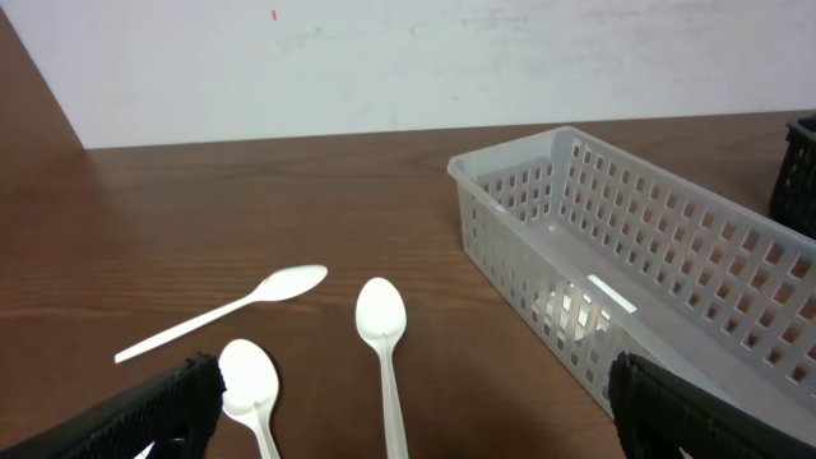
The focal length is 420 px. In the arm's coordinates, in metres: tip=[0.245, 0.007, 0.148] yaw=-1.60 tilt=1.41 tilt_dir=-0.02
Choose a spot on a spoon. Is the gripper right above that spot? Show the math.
Spoon: pixel (290, 281)
Spot straight below the gripper: below the picture
Offset right in the picture ≈ -0.114 m
Offset up in the picture ≈ 0.208 m
Picture right, in the arm's axes = (cos(yaw), sin(yaw)) = (cos(-1.60), sin(-1.60)) = (-0.029, -1.000)
Picture up, in the arm's axes = (-sin(yaw), cos(yaw)) = (1.000, -0.029)
Move = offset right · picture right + offset up · picture up = -0.114 · (-0.029, -1.000) + 0.208 · (1.000, -0.029) = (0.211, 0.108) m
Target = tip + move = (0.245, 0.007) + (0.211, 0.108) = (0.456, 0.115) m
Distance to move = √(0.211² + 0.108²) = 0.237 m
Lined up (within 0.02 m)? 0.237 ≥ 0.02, so no
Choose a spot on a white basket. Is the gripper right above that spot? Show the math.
White basket: pixel (599, 237)
Spot straight below the gripper: below the picture
Offset right in the picture ≈ 0.157 m
Offset up in the picture ≈ 0.233 m
Picture right, in the arm's axes = (cos(yaw), sin(yaw)) = (cos(-1.60), sin(-1.60)) = (-0.029, -1.000)
Picture up, in the arm's axes = (-sin(yaw), cos(yaw)) = (1.000, -0.029)
Move = offset right · picture right + offset up · picture up = 0.157 · (-0.029, -1.000) + 0.233 · (1.000, -0.029) = (0.228, -0.164) m
Target = tip + move = (0.245, 0.007) + (0.228, -0.164) = (0.473, -0.157) m
Distance to move = √(0.228² + (-0.164)²) = 0.281 m
Lined up (within 0.02 m)? 0.281 ≥ 0.02, so no
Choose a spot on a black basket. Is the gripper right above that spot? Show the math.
Black basket: pixel (794, 190)
Spot straight below the gripper: below the picture
Offset right in the picture ≈ 0.322 m
Offset up in the picture ≈ 0.248 m
Picture right, in the arm's axes = (cos(yaw), sin(yaw)) = (cos(-1.60), sin(-1.60)) = (-0.029, -1.000)
Picture up, in the arm's axes = (-sin(yaw), cos(yaw)) = (1.000, -0.029)
Move = offset right · picture right + offset up · picture up = 0.322 · (-0.029, -1.000) + 0.248 · (1.000, -0.029) = (0.239, -0.329) m
Target = tip + move = (0.245, 0.007) + (0.239, -0.329) = (0.484, -0.322) m
Distance to move = √(0.239² + (-0.329)²) = 0.407 m
Lined up (within 0.02 m)? 0.407 ≥ 0.02, so no
